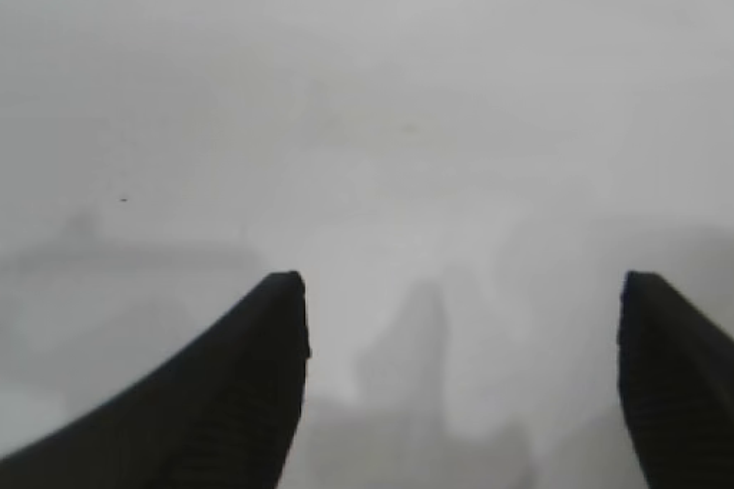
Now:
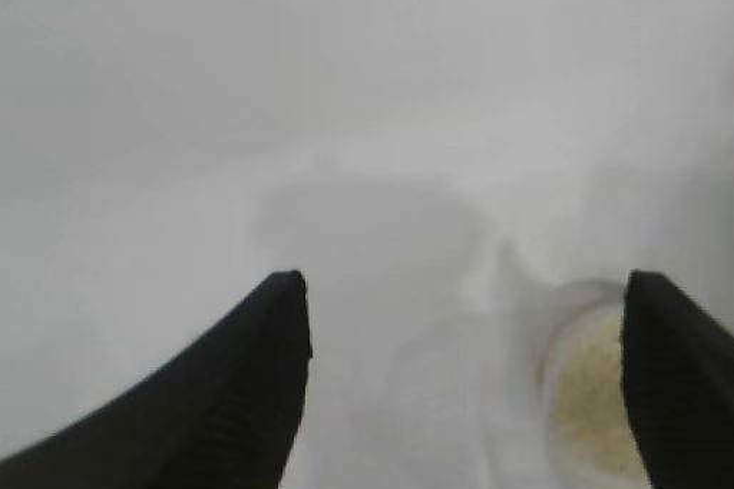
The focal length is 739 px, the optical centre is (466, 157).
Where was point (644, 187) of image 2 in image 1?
out of view
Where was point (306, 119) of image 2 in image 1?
[41, 304]
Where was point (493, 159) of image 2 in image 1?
hidden
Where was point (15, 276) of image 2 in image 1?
out of view
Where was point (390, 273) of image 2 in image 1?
out of view
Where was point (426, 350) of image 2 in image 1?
out of view
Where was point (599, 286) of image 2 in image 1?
out of view
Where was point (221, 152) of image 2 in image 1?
out of view
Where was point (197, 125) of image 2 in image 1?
out of view
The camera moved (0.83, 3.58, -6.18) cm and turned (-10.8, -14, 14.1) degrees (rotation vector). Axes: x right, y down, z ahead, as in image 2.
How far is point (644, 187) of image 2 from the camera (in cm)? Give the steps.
Same point in image 1: out of view, so can't triangulate
Depth by eye ≈ 29.3 cm
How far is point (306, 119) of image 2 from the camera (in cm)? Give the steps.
Same point in image 1: (41, 304)
Lens distortion: small
With the camera's turn undone = (41, 304) rotated by (10.8, 14, -14.1) degrees = (288, 223)
Parallax in y = 223 − 119 = 104 px
Pixels from centre = 223 − 157 = 66 px
Depth = (focal length × move down − pixels from centre × move ahead) ÷ parallax = (739 × 3.58 − 66 × (-6.18)) ÷ 104 = (2645.62 − (-407.88)) ÷ 104 = 3053.5 ÷ 104 = 29.4 cm
